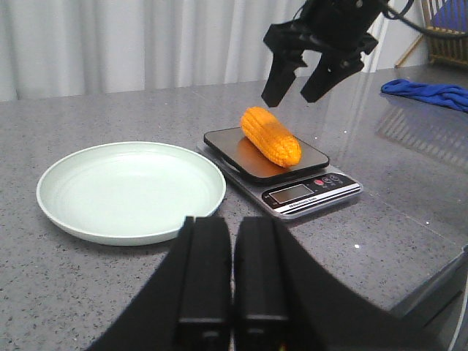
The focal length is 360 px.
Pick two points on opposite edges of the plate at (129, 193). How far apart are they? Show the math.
Physical size: about 19.0 cm
Opposite edges: (36, 193), (224, 193)
Apparent size = 224 - 36 = 188 px
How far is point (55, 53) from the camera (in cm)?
65.6
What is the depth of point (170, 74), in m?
0.79
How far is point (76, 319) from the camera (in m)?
0.27
